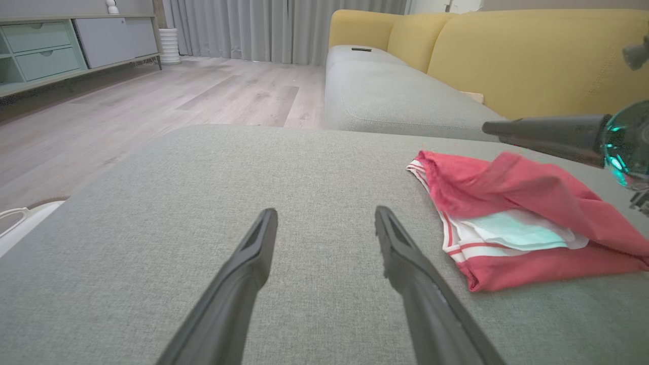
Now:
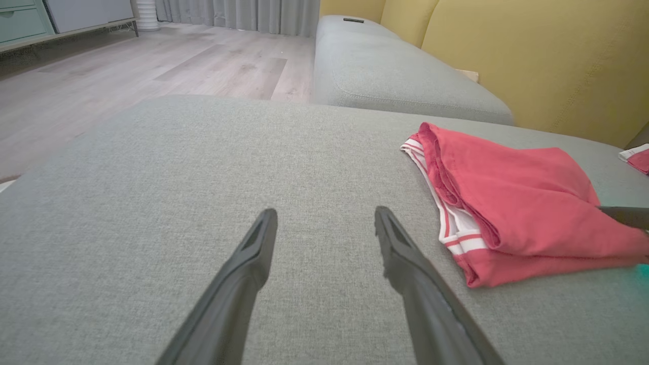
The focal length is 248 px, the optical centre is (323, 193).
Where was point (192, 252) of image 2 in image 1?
[225, 260]
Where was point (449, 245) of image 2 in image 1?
[452, 254]
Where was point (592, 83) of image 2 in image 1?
[595, 101]
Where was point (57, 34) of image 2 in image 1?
[89, 69]
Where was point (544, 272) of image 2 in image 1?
[543, 279]
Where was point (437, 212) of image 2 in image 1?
[441, 225]
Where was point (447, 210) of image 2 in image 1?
[450, 222]
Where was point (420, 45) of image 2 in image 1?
[425, 71]
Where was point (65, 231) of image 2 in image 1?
[116, 243]
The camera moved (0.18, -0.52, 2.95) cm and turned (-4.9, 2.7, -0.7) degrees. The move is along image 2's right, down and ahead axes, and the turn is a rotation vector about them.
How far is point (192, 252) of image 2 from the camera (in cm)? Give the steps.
Match in image 1: (225, 260)
Lens distortion: small
Corrected for the turn = (225, 260) rotated by (4.9, -2.7, 0.7) degrees = (213, 238)
Shift in x = 213 - 192 = 21 px
Pixels from centre = 213 - 323 = -110 px
Depth = (focal length * move right - pixels from centre * move ahead) / shift = (248 * 0.18 - (-110) * 2.95) / 21 = (44.64 - (-324.5)) / 21 = 369.14 / 21 = 17.6 cm
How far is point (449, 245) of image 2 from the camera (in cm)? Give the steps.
Match in image 1: (452, 254)
Lens distortion: small
Corrected for the turn = (452, 254) rotated by (4.9, -2.7, 0.7) degrees = (435, 232)
Shift in x = 435 - 449 = -14 px
Pixels from centre = 435 - 323 = 112 px
Depth = (focal length * move right - pixels from centre * move ahead) / shift = (248 * 0.18 - 112 * 2.95) / (-14) = (44.64 - 330.4) / (-14) = -285.76 / (-14) = 20.4 cm
